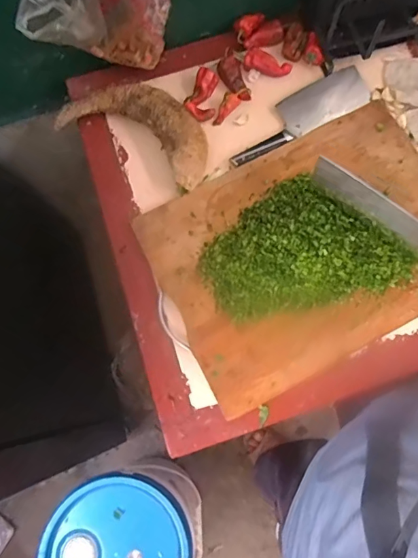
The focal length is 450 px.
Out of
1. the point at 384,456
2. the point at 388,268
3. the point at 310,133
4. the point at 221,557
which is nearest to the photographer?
the point at 384,456

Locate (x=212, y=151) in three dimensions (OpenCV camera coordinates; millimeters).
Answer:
(7, -231, 811)

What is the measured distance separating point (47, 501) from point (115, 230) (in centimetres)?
100.3

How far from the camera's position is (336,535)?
1.368 ft

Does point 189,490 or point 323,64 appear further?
point 189,490

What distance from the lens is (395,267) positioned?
723 mm

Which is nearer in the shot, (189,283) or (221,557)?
(189,283)

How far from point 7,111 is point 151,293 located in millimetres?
493

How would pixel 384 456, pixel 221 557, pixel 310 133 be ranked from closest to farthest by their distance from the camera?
1. pixel 384 456
2. pixel 310 133
3. pixel 221 557

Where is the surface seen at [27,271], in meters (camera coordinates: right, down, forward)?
(-0.390, -0.018, 1.010)

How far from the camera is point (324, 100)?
81.7 cm

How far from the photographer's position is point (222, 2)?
2.755 feet

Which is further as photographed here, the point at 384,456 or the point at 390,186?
the point at 390,186

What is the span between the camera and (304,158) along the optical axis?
2.532 ft

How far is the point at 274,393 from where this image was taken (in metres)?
0.708

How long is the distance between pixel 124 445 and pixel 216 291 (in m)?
0.824

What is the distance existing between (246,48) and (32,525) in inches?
55.30

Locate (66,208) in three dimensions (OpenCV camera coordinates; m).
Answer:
(-0.422, -0.212, 1.369)

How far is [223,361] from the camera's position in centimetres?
72.2

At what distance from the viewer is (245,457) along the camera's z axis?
1341 millimetres

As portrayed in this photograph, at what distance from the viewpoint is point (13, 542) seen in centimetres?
139.7

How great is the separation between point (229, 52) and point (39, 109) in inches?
16.51

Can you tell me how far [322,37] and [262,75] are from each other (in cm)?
13.9
